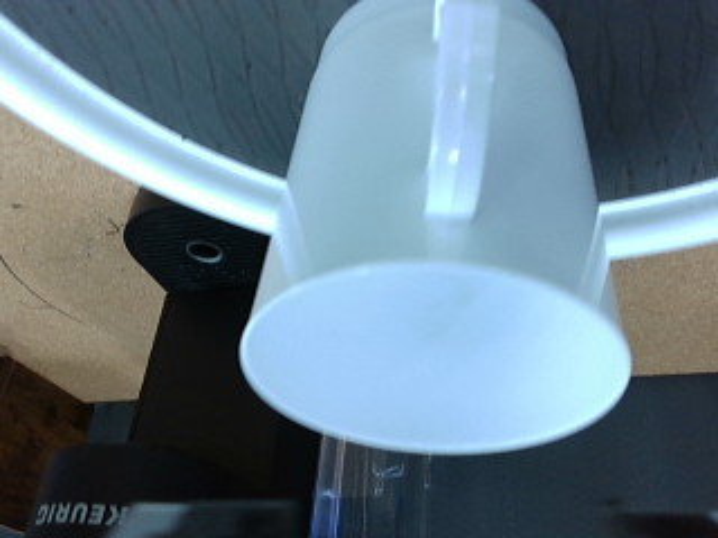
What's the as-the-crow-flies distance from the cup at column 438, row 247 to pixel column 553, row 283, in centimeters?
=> Approx. 1.8 centimeters.
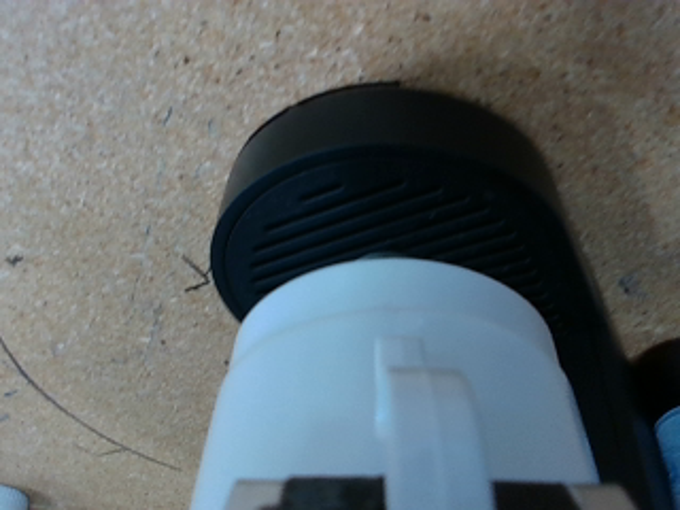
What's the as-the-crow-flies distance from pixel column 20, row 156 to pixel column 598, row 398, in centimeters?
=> Approx. 21.0 centimeters.
